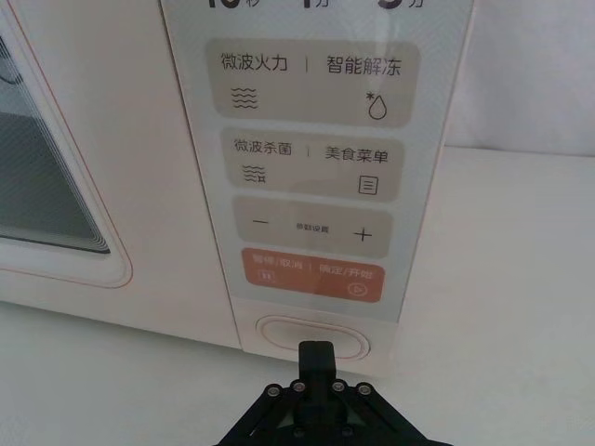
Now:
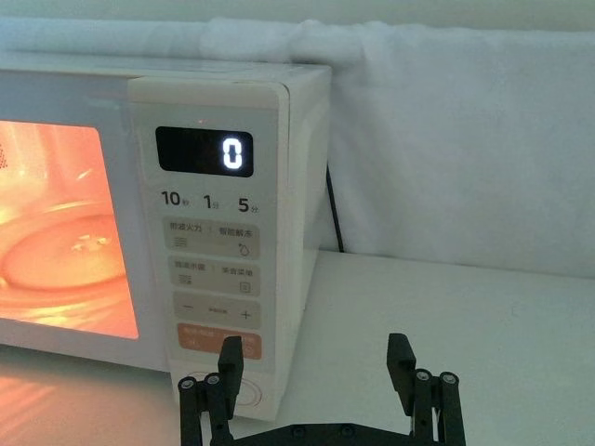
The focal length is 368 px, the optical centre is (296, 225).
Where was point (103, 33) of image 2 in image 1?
out of view
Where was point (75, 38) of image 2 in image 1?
out of view
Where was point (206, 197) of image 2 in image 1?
out of view
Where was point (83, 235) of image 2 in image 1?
hidden
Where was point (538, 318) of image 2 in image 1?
out of view
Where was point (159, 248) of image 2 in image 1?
[203, 115]
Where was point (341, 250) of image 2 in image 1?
hidden
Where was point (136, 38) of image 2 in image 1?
out of view
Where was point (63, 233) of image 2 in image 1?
hidden
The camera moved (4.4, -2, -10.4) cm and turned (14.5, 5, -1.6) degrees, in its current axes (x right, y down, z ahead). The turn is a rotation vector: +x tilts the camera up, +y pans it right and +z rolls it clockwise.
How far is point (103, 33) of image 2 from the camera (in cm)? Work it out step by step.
In image 1: out of view, so can't triangulate
Estimated depth ~ 45.5 cm
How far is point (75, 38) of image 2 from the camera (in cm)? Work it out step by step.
In image 1: out of view, so can't triangulate
Estimated depth ~ 46.1 cm
